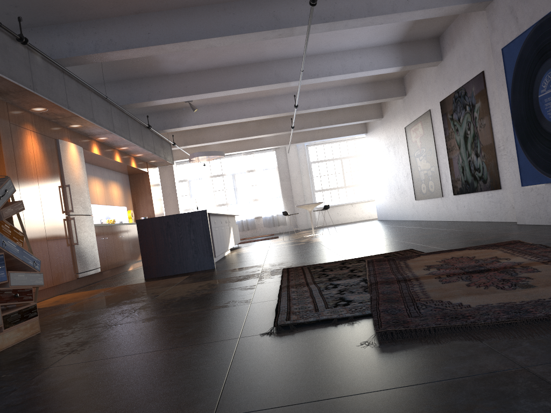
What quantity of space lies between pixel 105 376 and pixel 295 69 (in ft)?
28.5

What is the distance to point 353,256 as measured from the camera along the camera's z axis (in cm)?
638

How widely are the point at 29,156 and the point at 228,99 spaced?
21.6ft

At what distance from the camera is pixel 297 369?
6.67 feet

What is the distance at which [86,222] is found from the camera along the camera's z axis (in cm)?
824

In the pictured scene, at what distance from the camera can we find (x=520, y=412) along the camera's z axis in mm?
1358

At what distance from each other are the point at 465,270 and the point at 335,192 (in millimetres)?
18194

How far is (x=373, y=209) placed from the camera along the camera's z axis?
71.4ft

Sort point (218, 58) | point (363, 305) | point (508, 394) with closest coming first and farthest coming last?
point (508, 394) → point (363, 305) → point (218, 58)

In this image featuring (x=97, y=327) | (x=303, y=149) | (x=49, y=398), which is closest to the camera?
(x=49, y=398)

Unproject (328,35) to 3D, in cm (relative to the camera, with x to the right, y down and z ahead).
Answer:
(62, -347, 911)

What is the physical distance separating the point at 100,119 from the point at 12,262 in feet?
16.9

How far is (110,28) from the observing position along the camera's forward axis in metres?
7.08

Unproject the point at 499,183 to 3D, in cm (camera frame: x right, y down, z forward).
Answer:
(359, -59, 840)

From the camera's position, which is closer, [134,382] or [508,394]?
[508,394]

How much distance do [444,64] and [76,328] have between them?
898 cm

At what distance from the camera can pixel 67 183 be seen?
776 centimetres

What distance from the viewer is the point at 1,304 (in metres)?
3.53

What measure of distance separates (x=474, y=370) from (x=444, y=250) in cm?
377

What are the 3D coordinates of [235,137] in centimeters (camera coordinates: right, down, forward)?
(-200, -262, 1580)

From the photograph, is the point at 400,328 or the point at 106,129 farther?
the point at 106,129

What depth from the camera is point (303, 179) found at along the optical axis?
21.5m

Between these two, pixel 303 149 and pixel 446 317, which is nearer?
pixel 446 317
